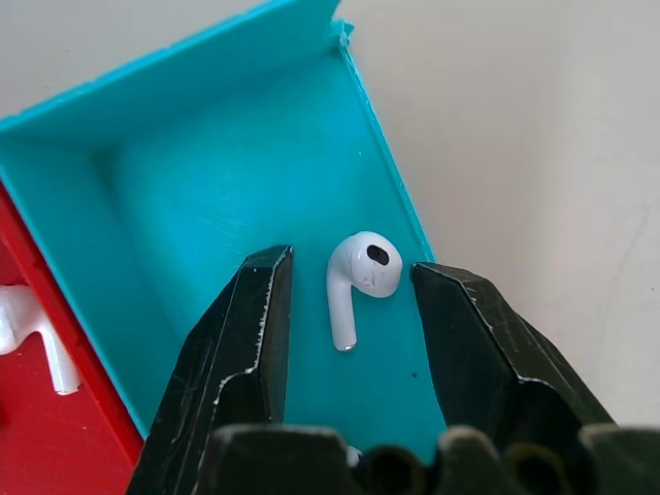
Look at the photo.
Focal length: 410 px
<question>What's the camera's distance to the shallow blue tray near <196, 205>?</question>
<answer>4.4 inches.</answer>
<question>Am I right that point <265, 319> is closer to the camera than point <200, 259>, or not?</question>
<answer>Yes.</answer>
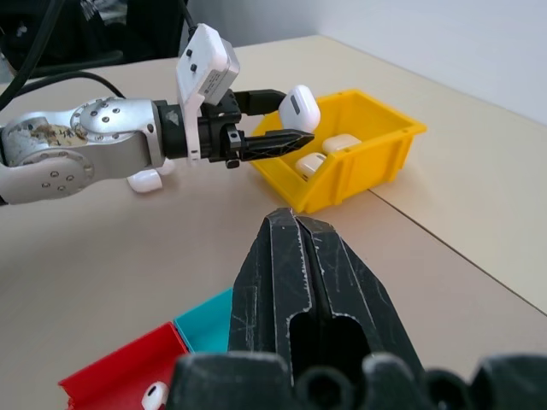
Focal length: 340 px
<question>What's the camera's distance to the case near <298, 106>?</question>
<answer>12.4 inches.</answer>
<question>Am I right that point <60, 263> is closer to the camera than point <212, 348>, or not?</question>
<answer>No.</answer>
